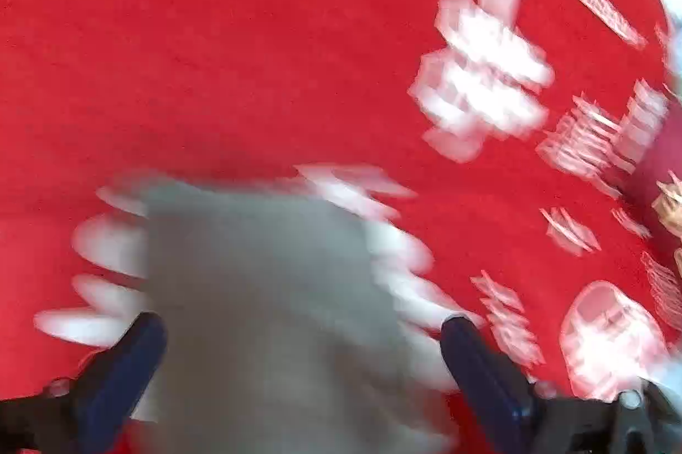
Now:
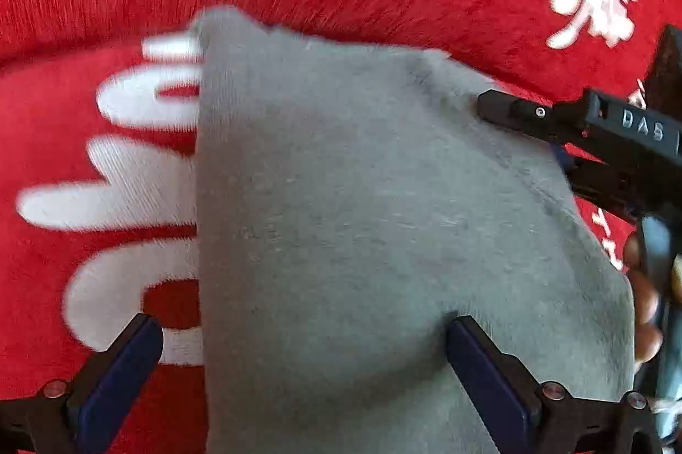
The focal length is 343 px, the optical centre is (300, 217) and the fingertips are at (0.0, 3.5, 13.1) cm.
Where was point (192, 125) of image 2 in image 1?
[144, 267]
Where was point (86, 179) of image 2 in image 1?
[78, 301]
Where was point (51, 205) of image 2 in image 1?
[57, 321]
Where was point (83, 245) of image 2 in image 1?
[82, 350]
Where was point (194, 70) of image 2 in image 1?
[141, 225]
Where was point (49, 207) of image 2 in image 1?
[56, 322]
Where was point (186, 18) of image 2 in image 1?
[132, 189]
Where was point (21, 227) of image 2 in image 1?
[38, 335]
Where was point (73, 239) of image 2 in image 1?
[76, 346]
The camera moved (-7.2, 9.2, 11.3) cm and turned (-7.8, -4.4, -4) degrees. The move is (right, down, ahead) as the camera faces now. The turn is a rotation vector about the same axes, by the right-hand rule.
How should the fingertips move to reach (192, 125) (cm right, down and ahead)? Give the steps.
Same point in image 1: (144, 267)
Lens distortion: too large to triangulate
Depth by eye ≈ 18.3 cm
Right of the camera ≈ -6.1 cm
Down from the camera ≈ -5.2 cm
Offset = (right, down, depth) − fingertips = (-6.1, -5.2, 18.3) − (0.0, 3.5, 13.1) = (-6.1, -8.7, 5.2) cm
Between the fingers? no
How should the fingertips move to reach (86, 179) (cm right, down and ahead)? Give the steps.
Same point in image 1: (78, 301)
Lens distortion: too large to triangulate
Depth by eye ≈ 15.3 cm
Right of the camera ≈ -11.2 cm
Down from the camera ≈ -2.0 cm
Offset = (right, down, depth) − fingertips = (-11.2, -2.0, 15.3) − (0.0, 3.5, 13.1) = (-11.2, -5.5, 2.2) cm
Between the fingers? no
